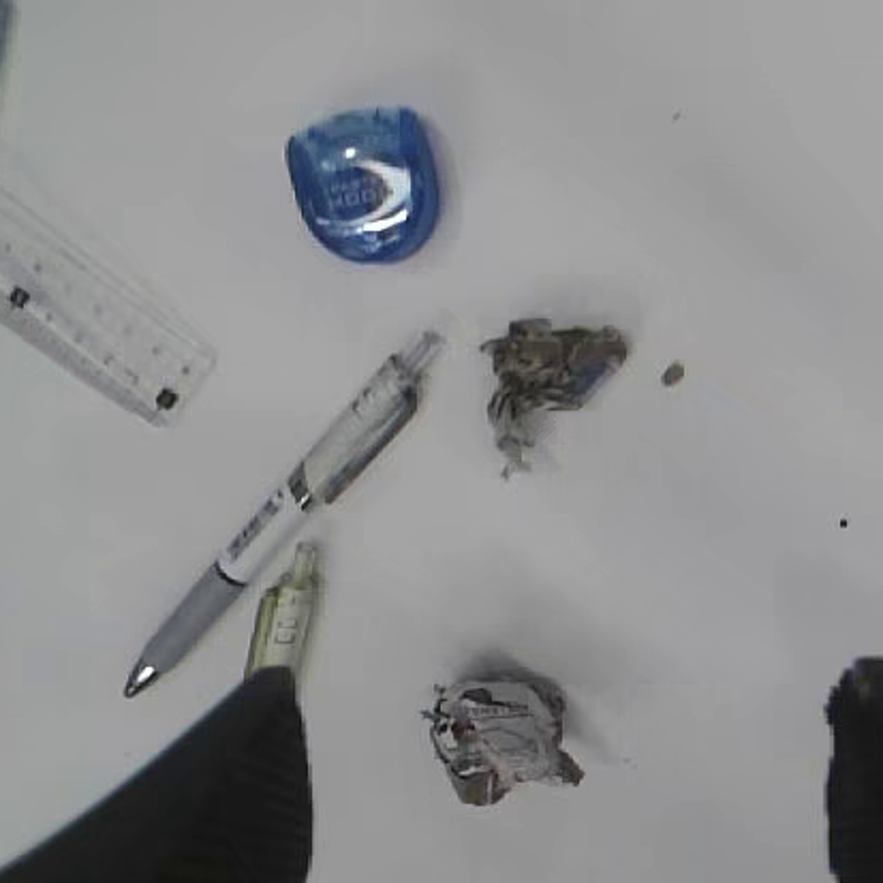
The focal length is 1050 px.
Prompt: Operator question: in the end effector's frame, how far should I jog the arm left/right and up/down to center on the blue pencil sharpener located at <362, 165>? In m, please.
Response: Left 0.05 m; up 0.03 m

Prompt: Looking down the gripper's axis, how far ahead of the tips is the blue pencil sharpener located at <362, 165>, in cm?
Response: 19 cm

